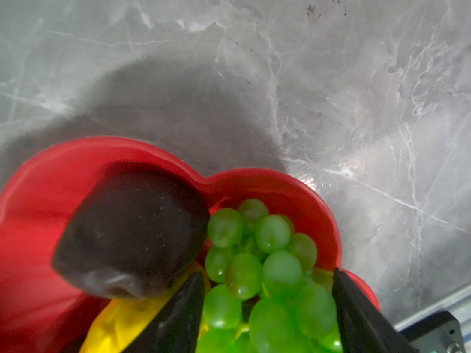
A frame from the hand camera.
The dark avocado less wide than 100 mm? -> Yes.
